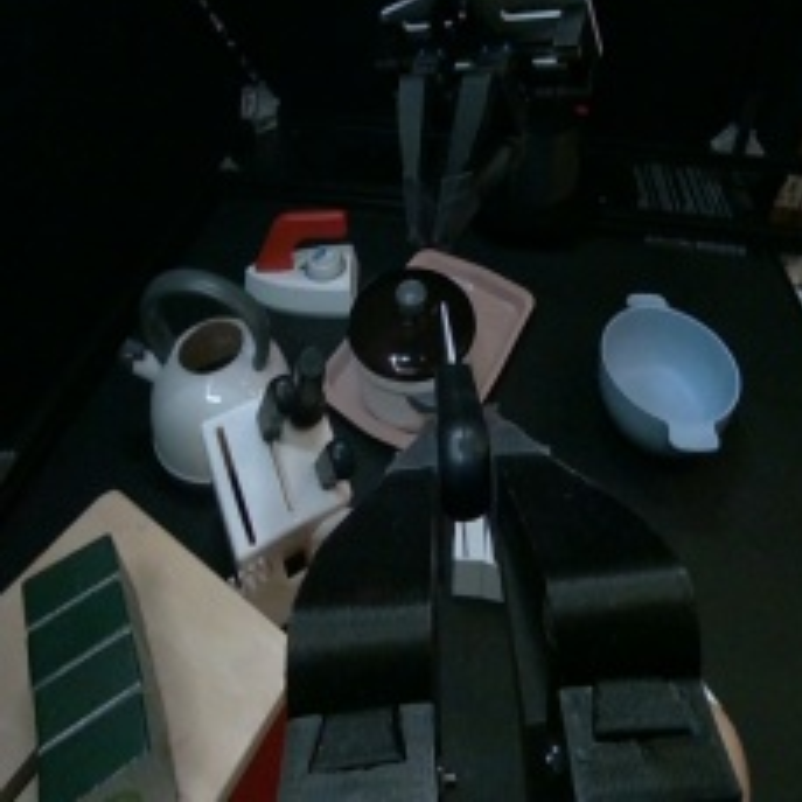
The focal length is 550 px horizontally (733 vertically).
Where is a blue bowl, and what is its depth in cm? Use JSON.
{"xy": [667, 372], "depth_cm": 48.6}
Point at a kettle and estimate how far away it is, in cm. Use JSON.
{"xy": [208, 379], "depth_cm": 40.8}
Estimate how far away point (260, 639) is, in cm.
25.2
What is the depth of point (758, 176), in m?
0.713
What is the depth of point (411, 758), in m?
0.067
